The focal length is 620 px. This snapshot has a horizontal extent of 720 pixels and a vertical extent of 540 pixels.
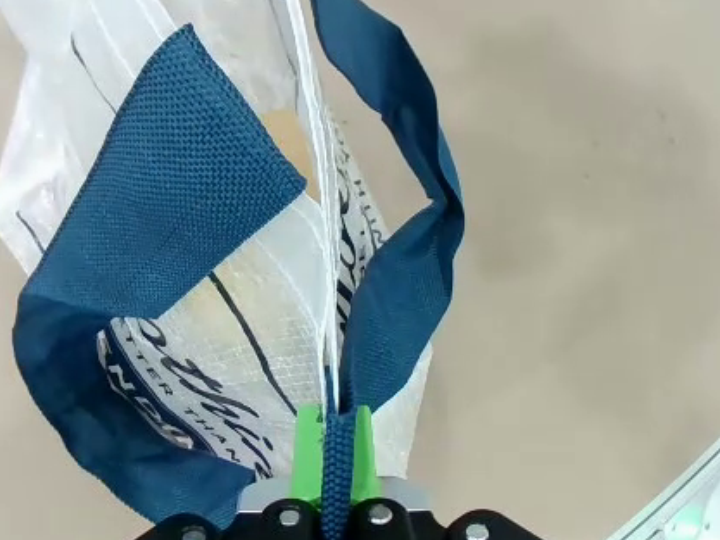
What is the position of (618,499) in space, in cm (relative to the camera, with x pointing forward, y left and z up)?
(45.7, -21.4, -18.6)

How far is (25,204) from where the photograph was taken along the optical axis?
0.348 m

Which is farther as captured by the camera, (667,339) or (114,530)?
(667,339)

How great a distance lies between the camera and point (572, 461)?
44.6 centimetres

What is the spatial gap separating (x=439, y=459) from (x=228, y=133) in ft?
1.093

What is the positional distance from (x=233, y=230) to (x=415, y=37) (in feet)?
1.035

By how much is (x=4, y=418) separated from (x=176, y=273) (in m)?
0.274

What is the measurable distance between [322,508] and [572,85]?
42.3 centimetres

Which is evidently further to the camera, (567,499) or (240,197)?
(567,499)

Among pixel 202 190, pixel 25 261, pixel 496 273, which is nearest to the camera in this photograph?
pixel 202 190

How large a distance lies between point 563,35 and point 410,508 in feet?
1.425

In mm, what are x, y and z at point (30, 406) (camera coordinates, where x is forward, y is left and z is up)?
(354, 211, -84)

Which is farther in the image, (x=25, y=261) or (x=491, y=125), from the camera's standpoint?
(x=491, y=125)

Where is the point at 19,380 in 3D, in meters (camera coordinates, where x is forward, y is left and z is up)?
(0.352, 0.217, -0.067)

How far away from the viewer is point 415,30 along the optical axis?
42.0cm

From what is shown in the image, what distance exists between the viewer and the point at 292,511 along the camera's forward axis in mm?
110

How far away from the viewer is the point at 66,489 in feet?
1.172

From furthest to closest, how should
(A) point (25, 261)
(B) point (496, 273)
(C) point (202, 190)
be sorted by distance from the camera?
(B) point (496, 273) → (A) point (25, 261) → (C) point (202, 190)

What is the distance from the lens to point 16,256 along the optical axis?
0.351 meters

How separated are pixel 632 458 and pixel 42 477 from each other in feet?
1.462

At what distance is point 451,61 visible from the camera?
1.400 feet

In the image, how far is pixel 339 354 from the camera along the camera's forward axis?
0.138 meters

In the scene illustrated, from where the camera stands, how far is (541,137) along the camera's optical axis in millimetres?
443
